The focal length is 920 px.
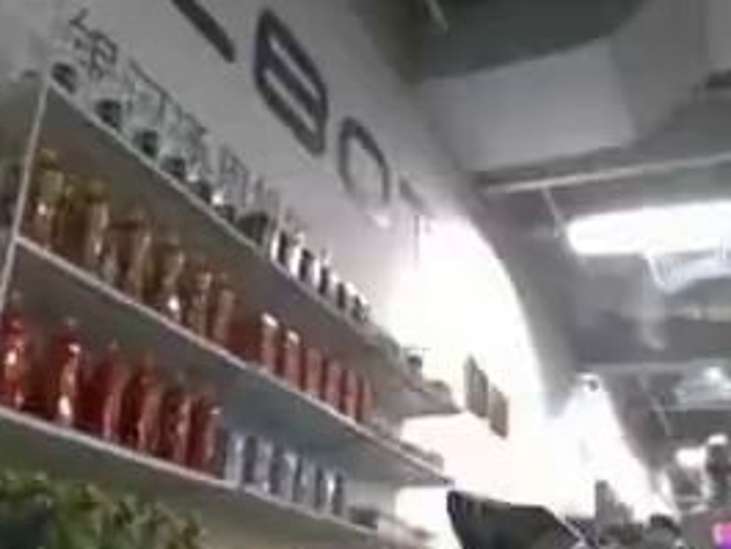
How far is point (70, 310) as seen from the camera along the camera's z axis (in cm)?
183.1

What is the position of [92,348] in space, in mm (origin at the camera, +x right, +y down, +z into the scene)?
(-604, 164, 1948)

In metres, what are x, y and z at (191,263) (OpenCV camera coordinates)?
(-0.438, -0.027, 2.246)

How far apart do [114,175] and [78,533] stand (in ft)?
2.596

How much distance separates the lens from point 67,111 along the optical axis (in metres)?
1.790

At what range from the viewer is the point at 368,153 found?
4.283 metres

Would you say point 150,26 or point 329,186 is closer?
point 150,26

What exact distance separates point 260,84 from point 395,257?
1.330 m

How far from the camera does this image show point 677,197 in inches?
242.24

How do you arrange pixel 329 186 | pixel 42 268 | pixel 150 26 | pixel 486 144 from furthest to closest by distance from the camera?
pixel 486 144 → pixel 329 186 → pixel 150 26 → pixel 42 268

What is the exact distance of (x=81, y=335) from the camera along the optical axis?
1926 millimetres

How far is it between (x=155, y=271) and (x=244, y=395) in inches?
21.03

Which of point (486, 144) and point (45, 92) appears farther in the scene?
point (486, 144)

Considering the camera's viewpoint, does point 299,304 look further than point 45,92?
Yes

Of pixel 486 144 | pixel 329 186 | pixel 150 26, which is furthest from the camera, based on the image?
pixel 486 144

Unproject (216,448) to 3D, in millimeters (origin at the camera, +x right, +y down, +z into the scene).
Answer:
(-407, 469, 2430)

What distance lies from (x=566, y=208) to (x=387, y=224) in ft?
7.427

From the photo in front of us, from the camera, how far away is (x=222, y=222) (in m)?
2.306

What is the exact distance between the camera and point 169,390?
2.186 metres

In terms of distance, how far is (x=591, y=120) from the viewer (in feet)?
17.293

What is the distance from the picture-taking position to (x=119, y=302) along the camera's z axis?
1.818m

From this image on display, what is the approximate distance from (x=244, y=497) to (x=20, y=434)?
87.8 centimetres

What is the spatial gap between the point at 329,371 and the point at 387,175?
5.450 feet
